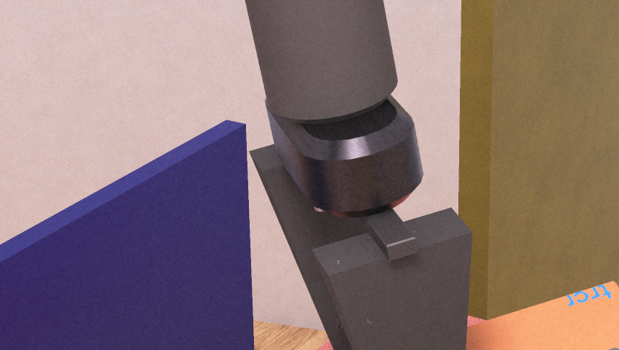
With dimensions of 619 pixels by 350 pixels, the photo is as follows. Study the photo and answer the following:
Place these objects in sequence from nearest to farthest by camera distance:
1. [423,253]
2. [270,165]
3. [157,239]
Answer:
[423,253], [270,165], [157,239]

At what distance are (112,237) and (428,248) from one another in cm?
81.4

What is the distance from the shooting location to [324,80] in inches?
21.53

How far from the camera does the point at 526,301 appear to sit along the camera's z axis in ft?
5.908

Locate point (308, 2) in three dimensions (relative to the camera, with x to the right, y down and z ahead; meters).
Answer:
(0.000, -0.053, 0.536)

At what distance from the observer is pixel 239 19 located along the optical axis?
293.2 cm

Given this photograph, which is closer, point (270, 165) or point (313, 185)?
point (313, 185)

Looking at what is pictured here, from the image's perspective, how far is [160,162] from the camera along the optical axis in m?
1.389

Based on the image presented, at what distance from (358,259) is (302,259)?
91 mm

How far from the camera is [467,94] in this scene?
1.643 metres

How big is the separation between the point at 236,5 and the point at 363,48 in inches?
94.22

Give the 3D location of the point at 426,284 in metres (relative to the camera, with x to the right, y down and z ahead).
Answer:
(0.037, 0.035, 0.549)

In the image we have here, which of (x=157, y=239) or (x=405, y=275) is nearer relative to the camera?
(x=405, y=275)

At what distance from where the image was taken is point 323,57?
544mm

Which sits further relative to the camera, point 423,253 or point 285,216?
point 285,216

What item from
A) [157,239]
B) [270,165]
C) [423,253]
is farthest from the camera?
[157,239]

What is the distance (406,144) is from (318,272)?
0.103 m

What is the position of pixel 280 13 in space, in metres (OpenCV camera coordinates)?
(-0.009, -0.050, 0.540)

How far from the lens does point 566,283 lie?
188.7cm

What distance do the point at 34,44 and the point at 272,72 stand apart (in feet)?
8.463

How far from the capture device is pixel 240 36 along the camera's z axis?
2.943 meters

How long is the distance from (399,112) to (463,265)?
0.053 metres

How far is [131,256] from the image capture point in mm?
1358
